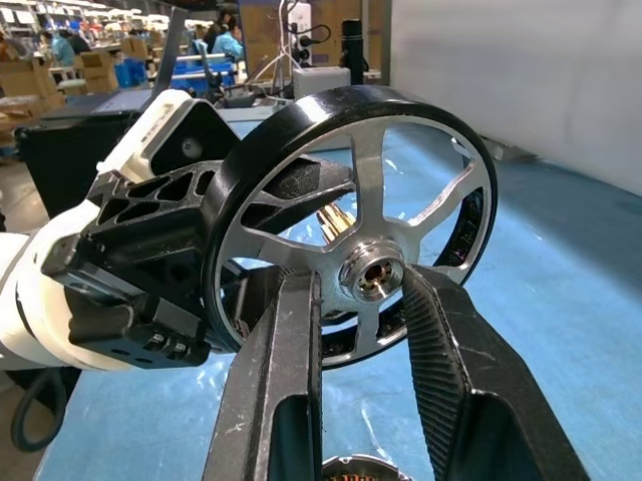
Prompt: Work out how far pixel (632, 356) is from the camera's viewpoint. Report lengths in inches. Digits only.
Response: 13.8

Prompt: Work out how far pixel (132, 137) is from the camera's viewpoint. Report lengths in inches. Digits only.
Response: 6.2

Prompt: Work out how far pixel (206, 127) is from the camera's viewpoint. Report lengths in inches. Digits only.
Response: 6.4

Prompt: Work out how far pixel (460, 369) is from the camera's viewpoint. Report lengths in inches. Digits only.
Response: 2.5

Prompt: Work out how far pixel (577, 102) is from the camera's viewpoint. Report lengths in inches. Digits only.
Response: 27.4

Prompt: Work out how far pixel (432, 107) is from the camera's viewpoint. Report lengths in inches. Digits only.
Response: 3.5

